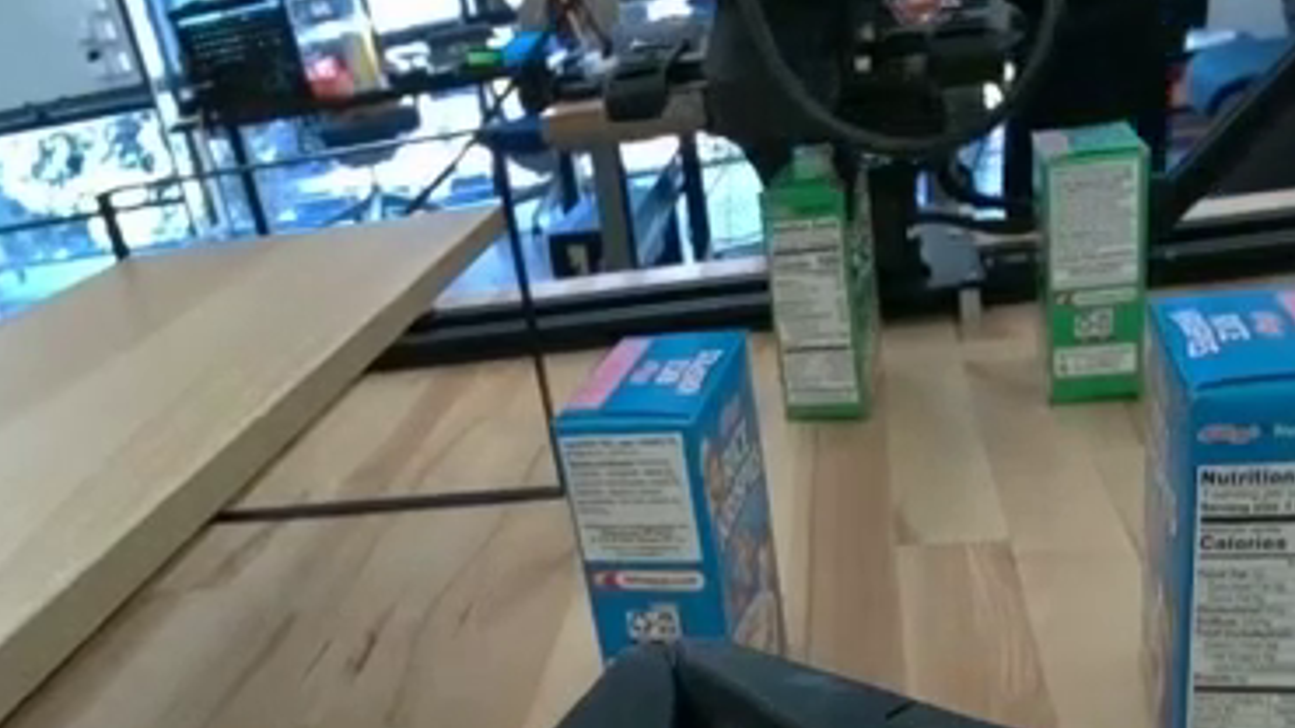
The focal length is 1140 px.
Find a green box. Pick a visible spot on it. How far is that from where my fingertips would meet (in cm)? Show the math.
Where the fingertips would meet: at (664, 695), depth ~ 11.0 cm
Green box: at (1090, 159), depth ~ 50.2 cm
Ahead = object depth - fingertip depth = 50.2 - 11.0 = 39.2 cm
Right of the fingertips ~ 22.7 cm
Down from the fingertips ~ -17.0 cm
Straight-line distance = sqrt(ahead**2 + right**2 + down**2) = sqrt(39.2**2 + 22.7**2 + (-17.0)**2) = 48.4 cm
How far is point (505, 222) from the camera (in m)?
0.508
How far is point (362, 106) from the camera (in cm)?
325.8
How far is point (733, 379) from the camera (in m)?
0.348
